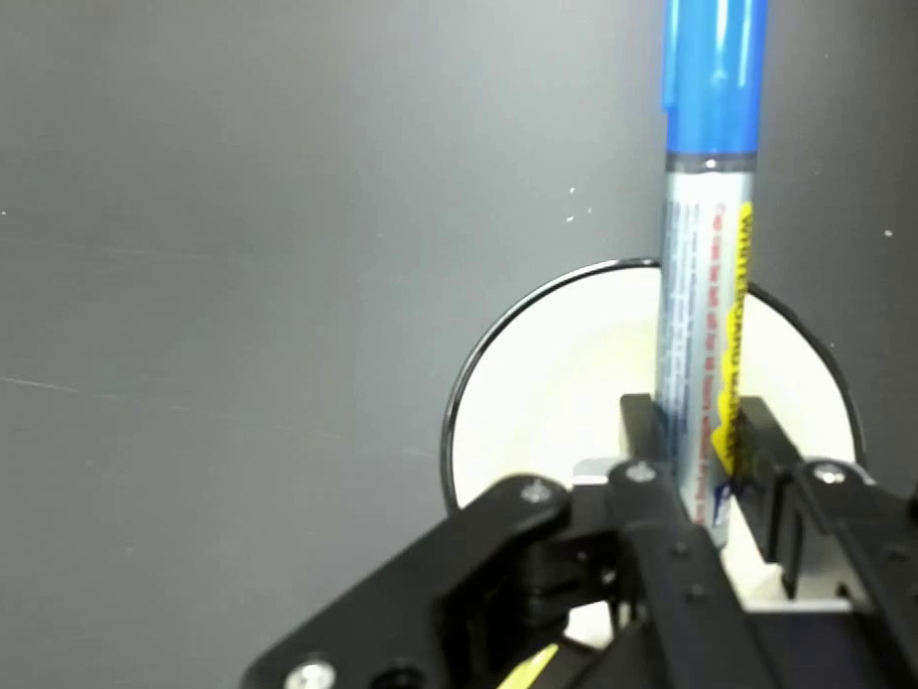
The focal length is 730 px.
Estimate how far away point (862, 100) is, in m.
0.296
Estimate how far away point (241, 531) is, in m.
0.251
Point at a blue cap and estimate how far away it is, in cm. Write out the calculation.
Position in the image: (714, 36)
Edges: (664, 74), (761, 78)
Apparent size = sqrt((761 - 664)**2 + (78 - 74)**2) = 97 px
Actual size ~ 1.8 cm
Distance from the camera = focal length * actual size / apparent size = 730 * 1.8 / 97 = 13.5 cm
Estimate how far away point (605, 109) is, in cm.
30.1
